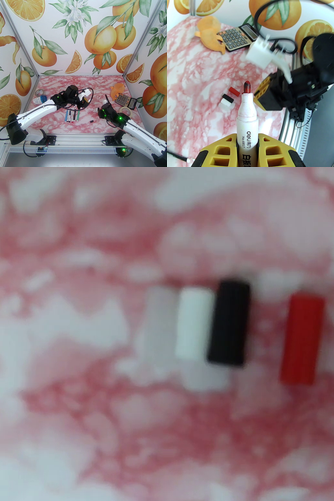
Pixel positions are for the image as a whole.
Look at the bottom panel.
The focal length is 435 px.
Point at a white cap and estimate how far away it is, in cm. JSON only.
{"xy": [193, 324], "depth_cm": 18.8}
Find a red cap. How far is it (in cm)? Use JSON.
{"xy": [302, 339], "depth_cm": 17.2}
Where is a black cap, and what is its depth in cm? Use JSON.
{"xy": [229, 321], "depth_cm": 18.2}
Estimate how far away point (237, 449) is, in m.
0.19
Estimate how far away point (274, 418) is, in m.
0.18
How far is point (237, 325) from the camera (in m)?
0.18
